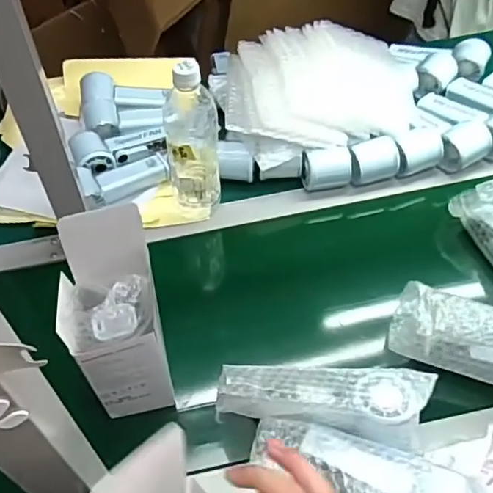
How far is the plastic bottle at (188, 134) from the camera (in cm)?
66.0
